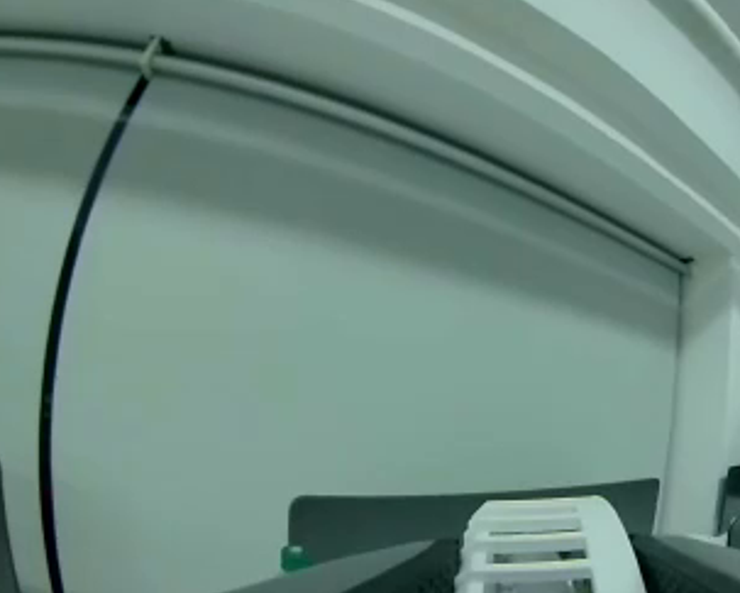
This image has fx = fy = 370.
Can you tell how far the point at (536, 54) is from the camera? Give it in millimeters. 804 millimeters
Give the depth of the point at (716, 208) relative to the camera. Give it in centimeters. 94.8 centimeters
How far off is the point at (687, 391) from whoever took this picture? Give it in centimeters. 90.7 centimeters
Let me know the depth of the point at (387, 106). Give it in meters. 0.879 meters
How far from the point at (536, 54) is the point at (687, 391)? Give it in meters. 1.174 meters
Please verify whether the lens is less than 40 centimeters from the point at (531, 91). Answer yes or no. no
